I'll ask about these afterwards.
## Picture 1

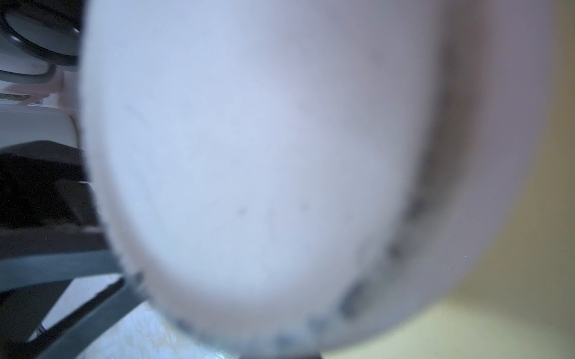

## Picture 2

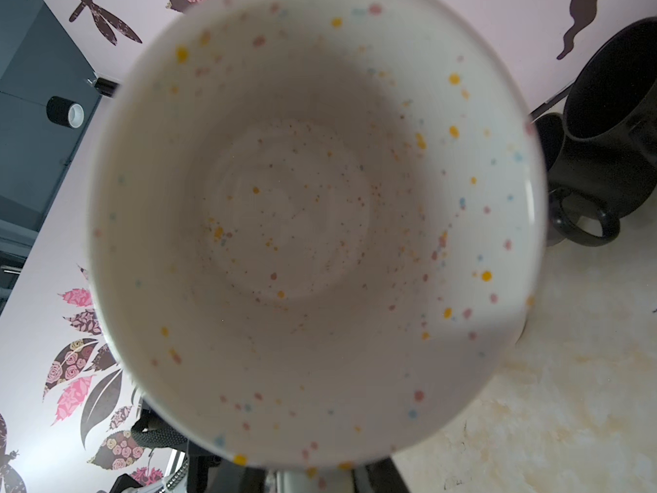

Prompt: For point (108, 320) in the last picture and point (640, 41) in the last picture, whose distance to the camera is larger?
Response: point (640, 41) in the last picture

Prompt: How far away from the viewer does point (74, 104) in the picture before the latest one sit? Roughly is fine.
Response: 303 millimetres

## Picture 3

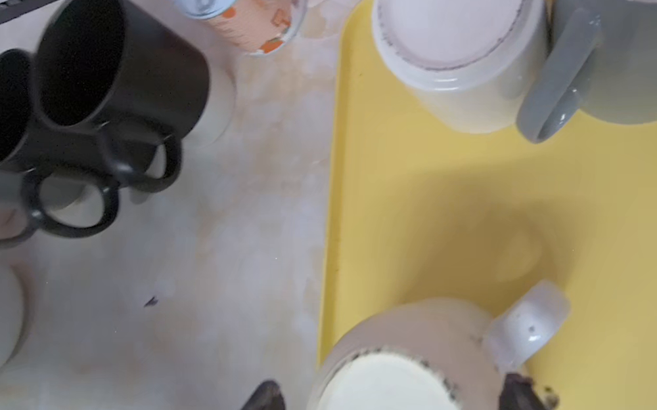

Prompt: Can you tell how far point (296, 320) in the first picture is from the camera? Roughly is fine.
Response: 42 millimetres

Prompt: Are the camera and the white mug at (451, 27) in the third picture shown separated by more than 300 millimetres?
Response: no

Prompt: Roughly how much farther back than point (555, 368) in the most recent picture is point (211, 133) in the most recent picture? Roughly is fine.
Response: 122 millimetres

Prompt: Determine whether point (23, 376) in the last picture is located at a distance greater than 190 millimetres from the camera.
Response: yes

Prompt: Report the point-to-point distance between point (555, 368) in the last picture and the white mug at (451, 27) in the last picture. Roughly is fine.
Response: 170 millimetres

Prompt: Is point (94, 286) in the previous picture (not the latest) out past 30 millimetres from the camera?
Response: yes

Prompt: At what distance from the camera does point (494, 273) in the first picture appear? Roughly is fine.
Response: 82 millimetres

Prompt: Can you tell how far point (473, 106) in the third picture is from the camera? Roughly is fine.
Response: 207 millimetres

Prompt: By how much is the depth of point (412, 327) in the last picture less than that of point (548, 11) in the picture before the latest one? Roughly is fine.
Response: 257 millimetres

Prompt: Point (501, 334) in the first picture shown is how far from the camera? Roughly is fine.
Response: 82 millimetres

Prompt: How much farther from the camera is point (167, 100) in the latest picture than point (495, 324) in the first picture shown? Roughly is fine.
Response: 217 millimetres

